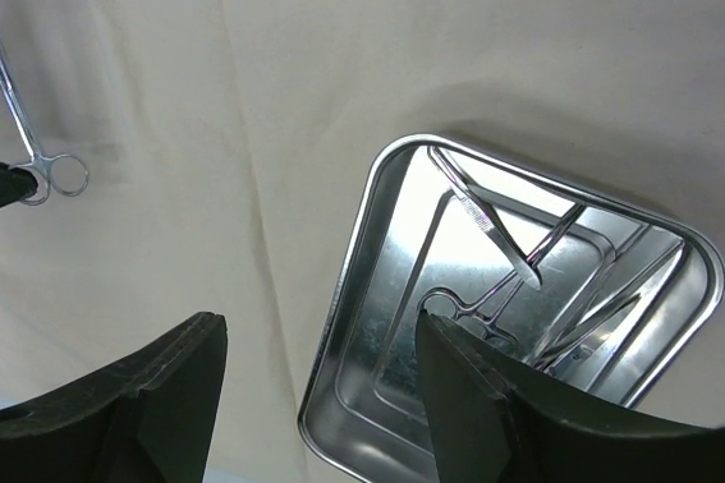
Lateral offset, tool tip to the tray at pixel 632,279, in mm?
161 millimetres right.
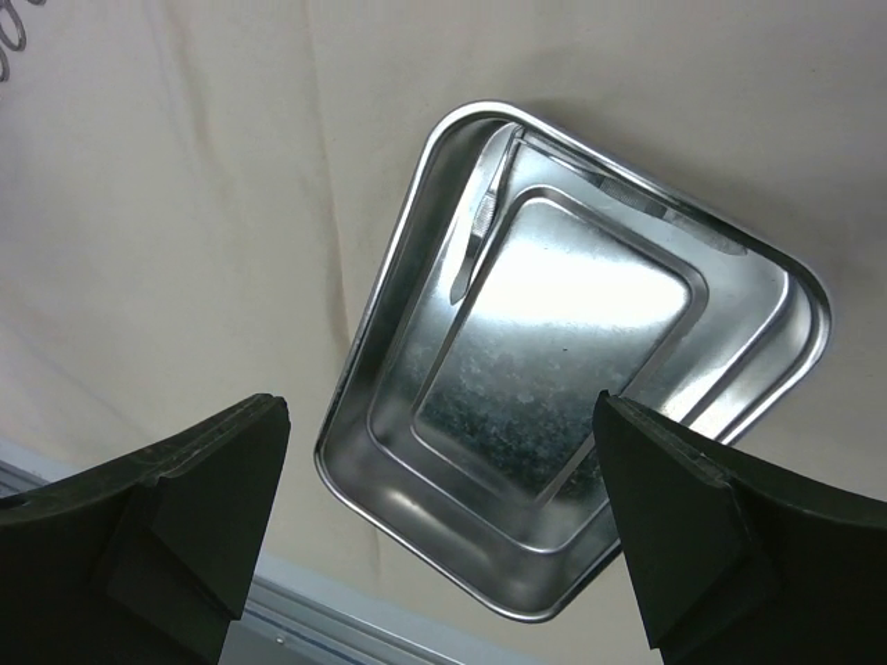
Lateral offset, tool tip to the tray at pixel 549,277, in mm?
54 millimetres right.
